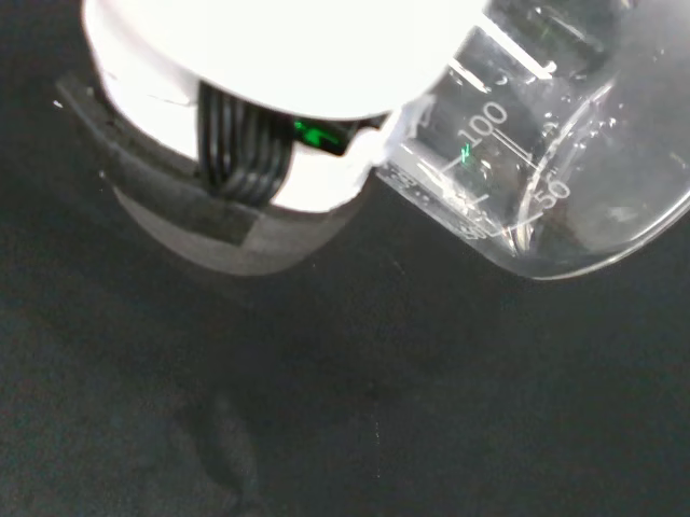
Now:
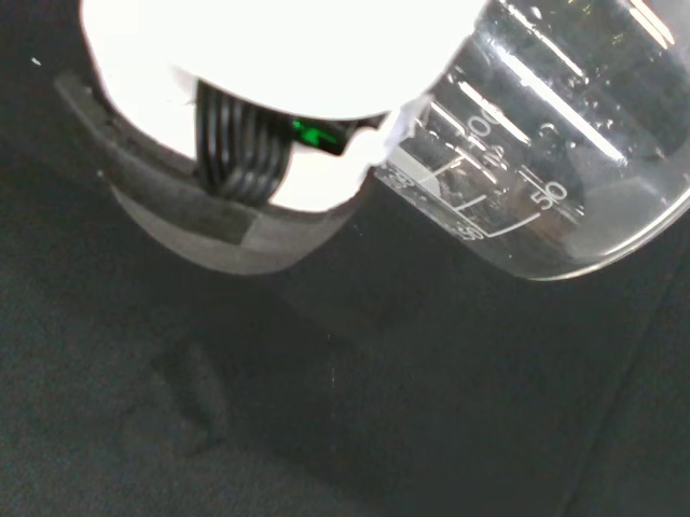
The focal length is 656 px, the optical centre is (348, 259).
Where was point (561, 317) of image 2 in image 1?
[642, 362]
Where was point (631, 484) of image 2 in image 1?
out of view
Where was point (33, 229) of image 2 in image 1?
[52, 274]
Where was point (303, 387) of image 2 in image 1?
[343, 443]
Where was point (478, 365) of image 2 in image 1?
[546, 419]
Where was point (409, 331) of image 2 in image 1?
[462, 379]
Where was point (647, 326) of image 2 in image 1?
out of view
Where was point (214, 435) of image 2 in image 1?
[244, 498]
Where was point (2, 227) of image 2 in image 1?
[20, 273]
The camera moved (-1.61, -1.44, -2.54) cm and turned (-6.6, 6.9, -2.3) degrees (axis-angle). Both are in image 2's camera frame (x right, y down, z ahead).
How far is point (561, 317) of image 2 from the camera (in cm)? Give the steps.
Same point in image 1: (642, 362)
Lens distortion: small
With the camera's turn undone = (642, 362) rotated by (6.6, -6.9, 2.3) degrees = (546, 292)
Parallax in y = 292 − 317 = -25 px
Pixels from centre = 292 − 259 = 33 px
Depth = (focal length × move down − pixels from centre × move ahead) ÷ parallax = (656 × (-1.44) − 33 × (-2.54)) ÷ (-25) = (-944.64 − (-83.82)) ÷ (-25) = -860.82 ÷ (-25) = 34.4 cm
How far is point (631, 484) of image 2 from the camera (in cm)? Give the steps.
Same point in image 1: out of view, so can't triangulate
Depth by eye ≈ 36.7 cm
